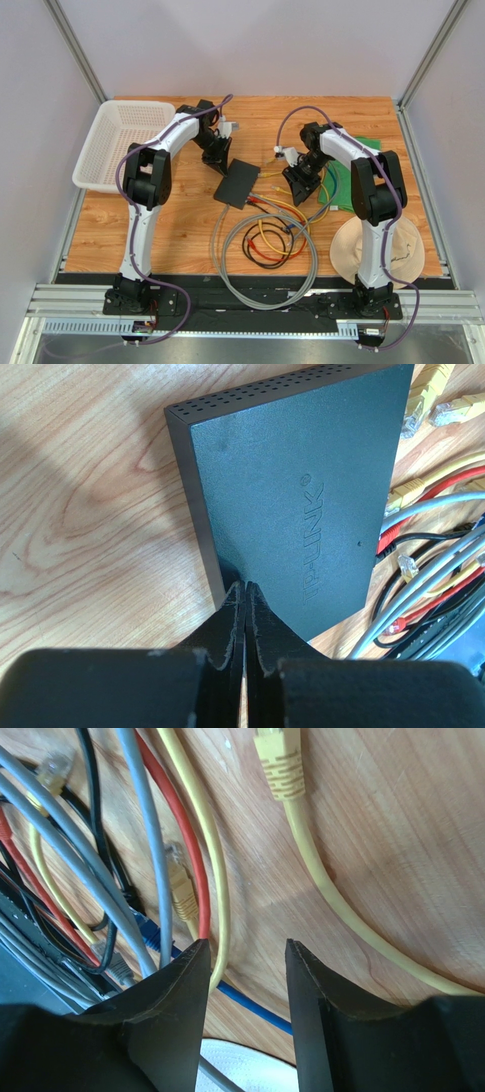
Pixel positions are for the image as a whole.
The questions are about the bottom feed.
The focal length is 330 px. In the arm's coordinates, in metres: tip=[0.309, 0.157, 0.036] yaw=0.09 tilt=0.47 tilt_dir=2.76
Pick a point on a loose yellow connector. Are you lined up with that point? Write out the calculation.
Loose yellow connector: at (278, 766)
Spot straight below the gripper: (267, 915)
Offset right in the image ≈ 0.008 m
Offset up in the image ≈ 0.076 m
Image right, in the arm's axes = (cos(yaw), sin(yaw)) = (cos(0.09), sin(0.09)) = (0.996, 0.090)
Image up, in the arm's axes = (-sin(yaw), cos(yaw)) = (-0.090, 0.996)
Move = offset right * image right + offset up * image up = 0.008 * (0.996, 0.090) + 0.076 * (-0.090, 0.996) = (0.001, 0.076) m
Target = tip + move = (0.309, 0.157) + (0.001, 0.076) = (0.310, 0.233) m
Length of the move = sqrt(0.001^2 + 0.076^2) = 0.076 m
Lined up (within 0.02 m)? 0.076 >= 0.02, so no
